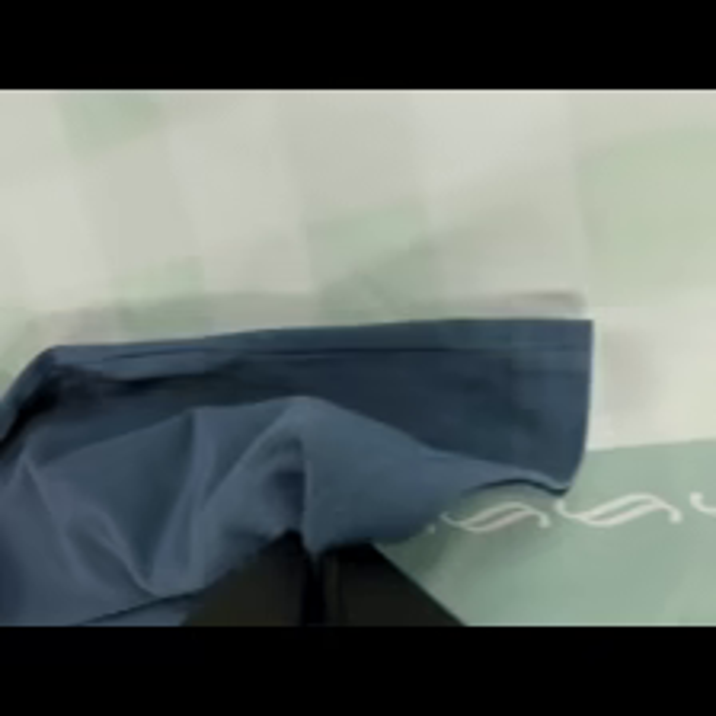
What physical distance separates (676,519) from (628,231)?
81mm

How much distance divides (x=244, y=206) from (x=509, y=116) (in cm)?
8.6

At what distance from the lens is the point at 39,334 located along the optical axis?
28.9cm

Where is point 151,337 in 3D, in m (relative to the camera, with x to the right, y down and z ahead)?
(-0.058, -0.022, 0.267)

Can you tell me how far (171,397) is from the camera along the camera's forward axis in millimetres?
243

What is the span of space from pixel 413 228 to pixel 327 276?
1.25 inches

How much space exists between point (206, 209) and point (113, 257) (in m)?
0.044

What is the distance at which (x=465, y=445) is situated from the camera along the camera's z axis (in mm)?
212

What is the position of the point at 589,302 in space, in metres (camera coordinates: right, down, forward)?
(0.077, -0.026, 0.201)

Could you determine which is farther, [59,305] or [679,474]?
[59,305]

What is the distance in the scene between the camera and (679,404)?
0.199 metres

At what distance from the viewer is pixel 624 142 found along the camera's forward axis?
0.187 metres

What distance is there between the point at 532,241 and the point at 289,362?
0.265 feet

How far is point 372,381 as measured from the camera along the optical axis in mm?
222

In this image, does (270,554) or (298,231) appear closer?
(270,554)

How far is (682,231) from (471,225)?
2.12 inches

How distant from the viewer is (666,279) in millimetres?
192

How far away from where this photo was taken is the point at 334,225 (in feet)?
0.740

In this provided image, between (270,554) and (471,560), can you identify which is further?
(471,560)

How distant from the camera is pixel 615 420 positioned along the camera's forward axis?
0.207 metres

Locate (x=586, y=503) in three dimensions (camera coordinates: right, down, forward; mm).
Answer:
(81, 31, 215)
